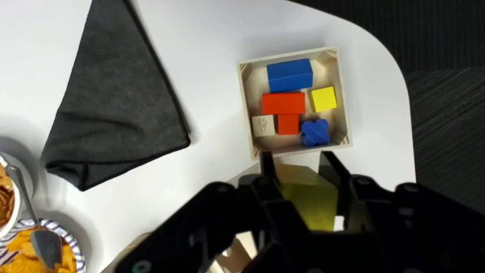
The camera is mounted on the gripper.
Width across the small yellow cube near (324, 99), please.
0.034 m wide.

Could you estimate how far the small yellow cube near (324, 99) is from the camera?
0.387 m or so.

